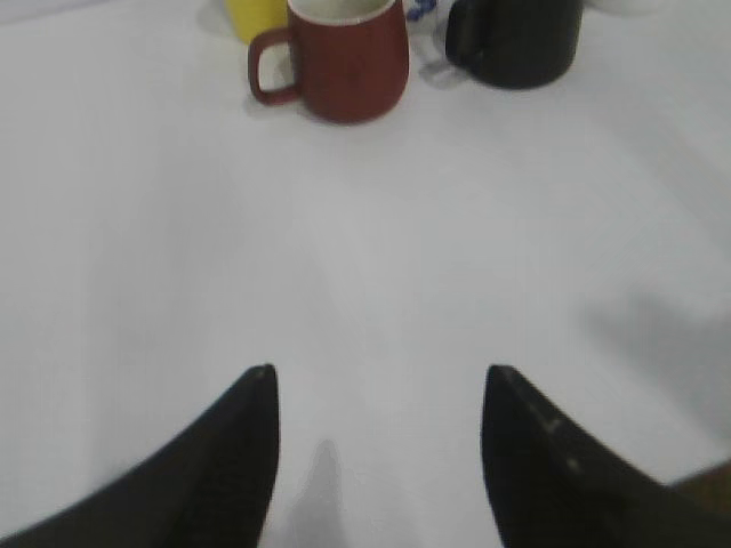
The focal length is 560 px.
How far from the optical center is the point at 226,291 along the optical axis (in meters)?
0.343

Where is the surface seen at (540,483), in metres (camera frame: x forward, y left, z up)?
(0.084, -0.026, -0.034)

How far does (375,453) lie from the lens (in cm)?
27.9

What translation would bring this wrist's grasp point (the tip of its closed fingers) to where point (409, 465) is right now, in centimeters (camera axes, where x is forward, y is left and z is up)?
(15.5, -1.9, -6.7)

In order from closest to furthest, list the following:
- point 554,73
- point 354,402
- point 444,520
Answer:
point 444,520, point 354,402, point 554,73

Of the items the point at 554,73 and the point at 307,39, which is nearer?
the point at 307,39

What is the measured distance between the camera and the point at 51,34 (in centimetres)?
53.0

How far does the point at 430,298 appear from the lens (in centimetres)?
33.1

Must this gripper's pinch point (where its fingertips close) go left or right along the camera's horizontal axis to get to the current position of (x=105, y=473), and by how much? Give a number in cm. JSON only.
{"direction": "left", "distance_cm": 13.2}

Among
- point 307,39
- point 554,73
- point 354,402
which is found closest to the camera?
point 354,402

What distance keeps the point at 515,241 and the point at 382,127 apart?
5.52 inches

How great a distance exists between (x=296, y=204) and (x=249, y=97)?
12.7 centimetres

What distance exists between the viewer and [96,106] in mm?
461

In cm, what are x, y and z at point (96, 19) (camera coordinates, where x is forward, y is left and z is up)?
(54.0, 25.6, 22.4)

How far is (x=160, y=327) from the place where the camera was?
0.331m

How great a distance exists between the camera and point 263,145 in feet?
1.380

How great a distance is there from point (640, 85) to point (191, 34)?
38.4 centimetres

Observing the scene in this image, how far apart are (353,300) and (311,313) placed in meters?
0.026

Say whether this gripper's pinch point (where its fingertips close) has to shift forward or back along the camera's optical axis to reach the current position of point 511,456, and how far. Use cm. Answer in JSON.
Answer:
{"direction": "back", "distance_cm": 2.3}

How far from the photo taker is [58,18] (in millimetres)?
546

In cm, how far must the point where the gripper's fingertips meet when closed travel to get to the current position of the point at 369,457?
17.1

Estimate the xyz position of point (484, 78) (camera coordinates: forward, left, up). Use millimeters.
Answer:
(442, -93, 139)

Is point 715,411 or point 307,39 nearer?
point 715,411

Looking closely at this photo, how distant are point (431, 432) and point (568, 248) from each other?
0.144 metres

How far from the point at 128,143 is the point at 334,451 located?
0.289 metres

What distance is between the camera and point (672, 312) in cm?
31.5

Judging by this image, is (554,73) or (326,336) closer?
(326,336)
